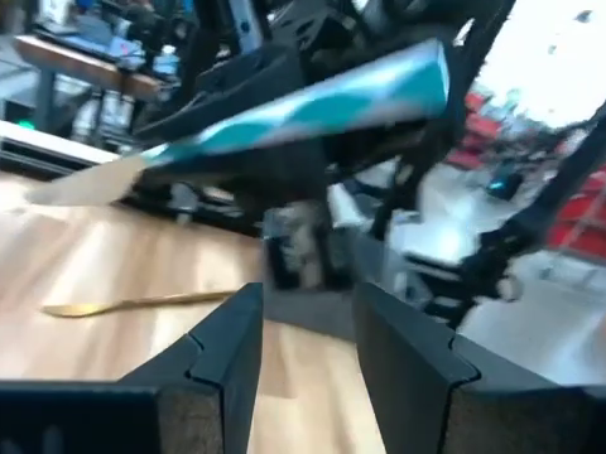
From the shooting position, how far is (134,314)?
38.5 cm

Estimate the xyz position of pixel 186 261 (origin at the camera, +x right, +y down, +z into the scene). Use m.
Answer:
(-0.147, 0.043, 0.504)

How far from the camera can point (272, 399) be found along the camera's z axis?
1.183 feet

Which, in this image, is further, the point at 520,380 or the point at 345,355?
the point at 345,355

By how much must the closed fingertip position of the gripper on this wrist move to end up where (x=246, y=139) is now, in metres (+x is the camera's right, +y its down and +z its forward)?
(-0.027, -0.058, 0.066)

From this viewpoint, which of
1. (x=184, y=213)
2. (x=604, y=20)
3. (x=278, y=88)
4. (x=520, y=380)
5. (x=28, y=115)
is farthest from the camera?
(x=604, y=20)

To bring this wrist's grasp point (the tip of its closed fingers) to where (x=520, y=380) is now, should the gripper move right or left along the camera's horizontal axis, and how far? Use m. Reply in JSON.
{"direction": "right", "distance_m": 0.029}

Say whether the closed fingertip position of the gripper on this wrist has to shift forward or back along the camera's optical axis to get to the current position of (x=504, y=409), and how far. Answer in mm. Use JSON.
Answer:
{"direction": "back", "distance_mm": 59}

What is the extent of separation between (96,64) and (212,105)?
1547mm

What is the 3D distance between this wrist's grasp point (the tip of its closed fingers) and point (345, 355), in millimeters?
372

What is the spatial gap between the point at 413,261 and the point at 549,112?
4779 millimetres

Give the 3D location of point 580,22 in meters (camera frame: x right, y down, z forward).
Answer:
(2.737, -2.033, 4.221)

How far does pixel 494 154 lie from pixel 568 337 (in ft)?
8.142

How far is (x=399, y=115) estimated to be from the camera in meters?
0.187

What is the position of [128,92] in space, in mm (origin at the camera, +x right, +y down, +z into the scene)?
(-660, -507, 1502)

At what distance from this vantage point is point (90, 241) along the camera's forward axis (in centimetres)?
46.0

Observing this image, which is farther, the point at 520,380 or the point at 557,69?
the point at 557,69

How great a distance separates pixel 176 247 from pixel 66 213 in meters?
0.141

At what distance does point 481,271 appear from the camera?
762mm

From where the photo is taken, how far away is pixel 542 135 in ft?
15.433

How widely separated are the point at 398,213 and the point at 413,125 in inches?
18.88

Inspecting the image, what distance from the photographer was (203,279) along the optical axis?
485 mm

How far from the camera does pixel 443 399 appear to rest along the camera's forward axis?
0.208 ft

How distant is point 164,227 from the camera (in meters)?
0.558

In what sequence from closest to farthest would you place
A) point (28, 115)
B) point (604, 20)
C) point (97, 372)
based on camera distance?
point (97, 372) → point (28, 115) → point (604, 20)

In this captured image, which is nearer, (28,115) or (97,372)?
(97,372)

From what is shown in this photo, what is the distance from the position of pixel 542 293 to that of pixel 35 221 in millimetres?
4209
